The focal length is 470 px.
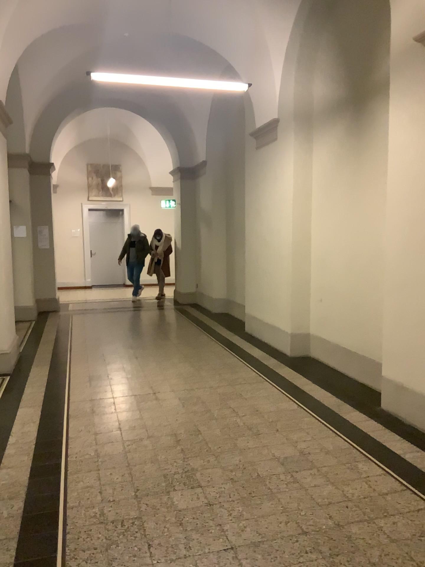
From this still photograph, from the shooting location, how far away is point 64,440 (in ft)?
11.6

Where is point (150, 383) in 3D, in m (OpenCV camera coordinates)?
(-0.62, 1.08, 4.83)

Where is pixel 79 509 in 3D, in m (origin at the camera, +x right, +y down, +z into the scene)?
(-0.75, 1.32, 2.68)

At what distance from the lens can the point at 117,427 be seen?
378 cm

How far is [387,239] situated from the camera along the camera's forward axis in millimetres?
4113

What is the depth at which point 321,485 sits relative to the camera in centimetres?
291

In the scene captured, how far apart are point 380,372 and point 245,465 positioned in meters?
1.77

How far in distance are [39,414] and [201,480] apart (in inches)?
69.2

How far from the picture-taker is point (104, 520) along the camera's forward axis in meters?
2.58

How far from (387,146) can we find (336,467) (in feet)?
8.60

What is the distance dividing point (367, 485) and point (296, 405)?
137 centimetres

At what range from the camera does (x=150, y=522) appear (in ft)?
8.39

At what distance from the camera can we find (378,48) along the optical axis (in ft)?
15.3

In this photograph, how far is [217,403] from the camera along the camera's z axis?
4316mm

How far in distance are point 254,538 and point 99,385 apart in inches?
105

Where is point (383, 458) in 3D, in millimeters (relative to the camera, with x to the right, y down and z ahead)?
(1183, 1250, 3260)

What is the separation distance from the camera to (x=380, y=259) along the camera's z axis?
4.36 m
